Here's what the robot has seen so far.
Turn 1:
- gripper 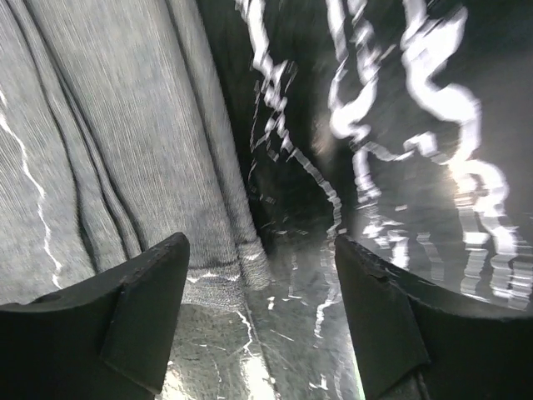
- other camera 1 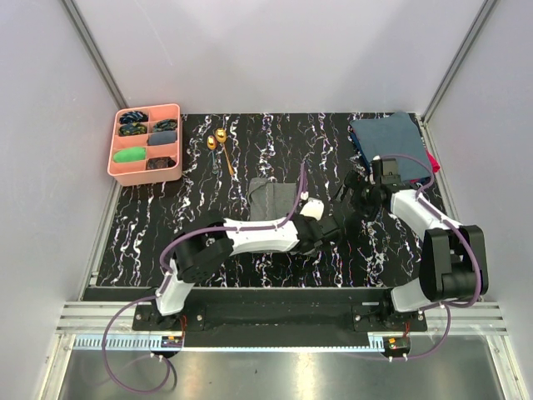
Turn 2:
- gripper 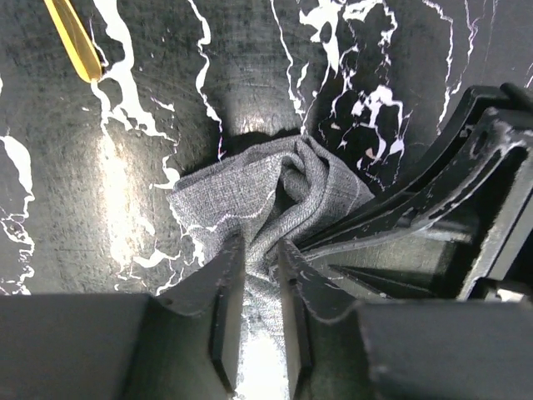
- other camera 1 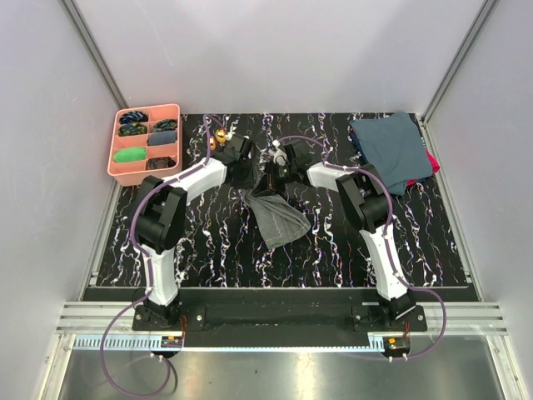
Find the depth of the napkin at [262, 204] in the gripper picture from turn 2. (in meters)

0.143

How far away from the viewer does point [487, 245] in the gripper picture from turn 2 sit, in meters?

0.097

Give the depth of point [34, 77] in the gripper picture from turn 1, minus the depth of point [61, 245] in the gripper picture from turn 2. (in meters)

-0.027

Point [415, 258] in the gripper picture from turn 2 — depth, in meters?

0.119

